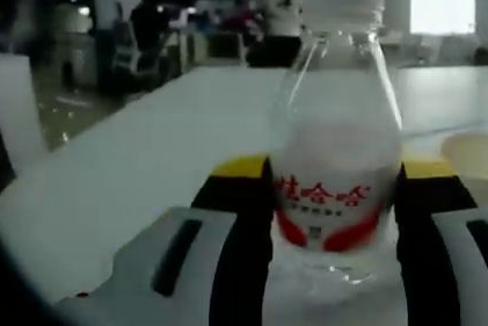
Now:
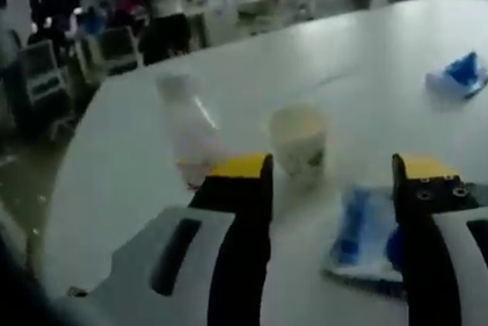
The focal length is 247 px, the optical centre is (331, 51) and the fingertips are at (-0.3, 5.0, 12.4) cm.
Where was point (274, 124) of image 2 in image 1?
[449, 149]
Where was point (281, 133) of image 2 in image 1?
[457, 163]
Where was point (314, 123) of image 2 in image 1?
out of view
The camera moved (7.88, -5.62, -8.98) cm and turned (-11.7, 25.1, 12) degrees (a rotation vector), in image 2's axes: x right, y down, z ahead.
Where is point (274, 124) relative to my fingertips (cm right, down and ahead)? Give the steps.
Same point in image 1: (449, 149)
Lens distortion: too large to triangulate
Depth ≈ 26.2 cm
Right of the camera ≈ -6.4 cm
Down from the camera ≈ 8.1 cm
Offset = (right, down, depth) - fingertips = (-6.4, 8.1, 26.2) - (-0.3, 5.0, 12.4) = (-6.1, 3.1, 13.8) cm
Would the fingertips close on that exact spot? no
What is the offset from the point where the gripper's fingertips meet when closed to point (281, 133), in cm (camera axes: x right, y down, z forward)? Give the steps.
Same point in image 1: (457, 163)
Lens distortion: too large to triangulate
Depth ≈ 24.9 cm
Right of the camera ≈ -5.4 cm
Down from the camera ≈ 8.8 cm
Offset = (right, down, depth) - fingertips = (-5.4, 8.8, 24.9) - (-0.3, 5.0, 12.4) = (-5.1, 3.8, 12.5) cm
Would the fingertips close on that exact spot? no
